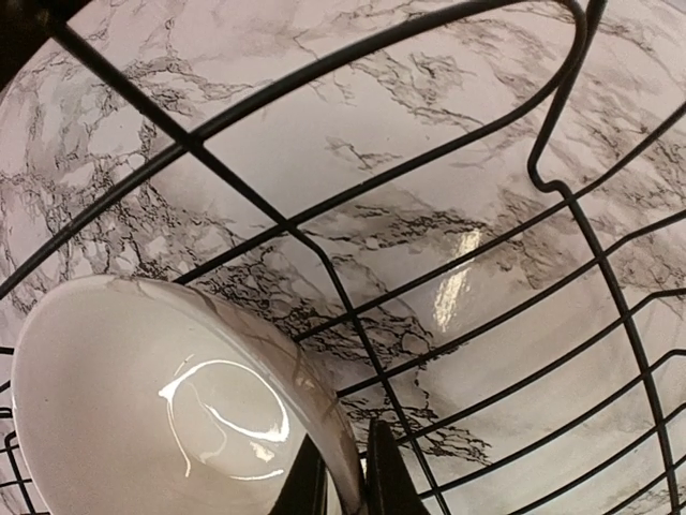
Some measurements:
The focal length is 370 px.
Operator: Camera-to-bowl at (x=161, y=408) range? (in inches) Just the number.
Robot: 5
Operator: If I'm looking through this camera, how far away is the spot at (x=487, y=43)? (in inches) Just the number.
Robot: 7
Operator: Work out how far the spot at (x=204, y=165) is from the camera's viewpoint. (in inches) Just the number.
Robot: 8
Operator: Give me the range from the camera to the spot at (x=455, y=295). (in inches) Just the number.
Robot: 6
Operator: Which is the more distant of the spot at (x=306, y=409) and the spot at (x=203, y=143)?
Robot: spot at (x=203, y=143)
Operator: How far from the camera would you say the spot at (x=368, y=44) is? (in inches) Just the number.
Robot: 7
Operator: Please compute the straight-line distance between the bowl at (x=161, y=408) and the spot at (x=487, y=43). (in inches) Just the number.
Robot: 10
